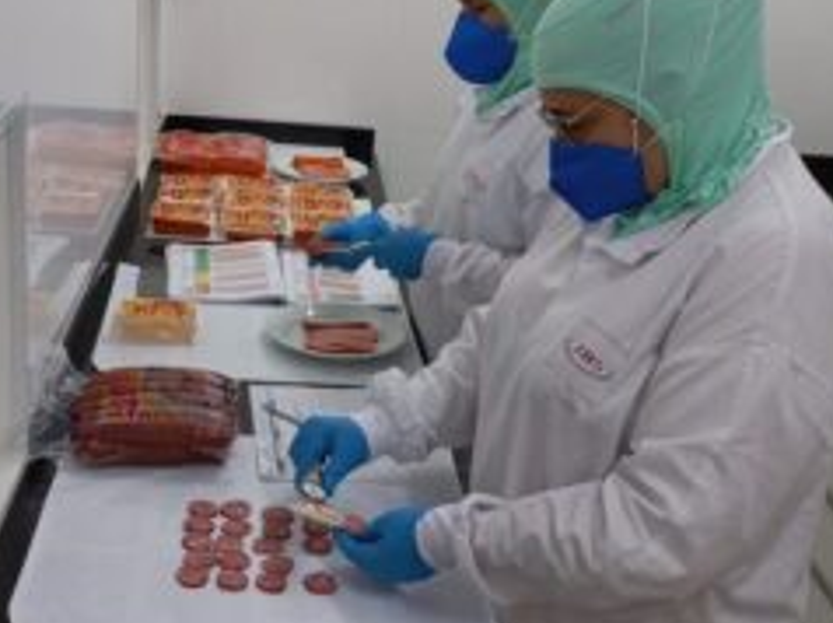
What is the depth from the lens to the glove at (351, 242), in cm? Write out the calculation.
Opposite edges: (316, 235), (387, 235)
Physical size across the line of sight ≈ 13.3 cm
Apparent size = 387 − 316 = 71 px
Focal length ≈ 1260 px
Distance = focal length × physical size / apparent size = 1260 × 13.3 / 71 = 236.0 cm
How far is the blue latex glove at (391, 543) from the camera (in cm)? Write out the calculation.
Opposite edges: (337, 537), (421, 519)
Physical size across the line of sight ≈ 9.9 cm
Apparent size = √((421 − 337)² + (537 − 519)²) = 86 px
Distance = focal length × physical size / apparent size = 1260 × 9.9 / 86 = 145.0 cm
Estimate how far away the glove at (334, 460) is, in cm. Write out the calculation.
Opposite edges: (328, 414), (329, 498)
Physical size across the line of sight ≈ 10.4 cm
Apparent size = √((329 − 328)² + (498 − 414)²) = 84 px
Distance = focal length × physical size / apparent size = 1260 × 10.4 / 84 = 156.0 cm
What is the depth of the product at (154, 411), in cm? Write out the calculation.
Opposite edges: (69, 417), (239, 417)
Physical size across the line of sight ≈ 23.9 cm
Apparent size = 239 − 69 = 170 px
Distance = focal length × physical size / apparent size = 1260 × 23.9 / 170 = 177.1 cm
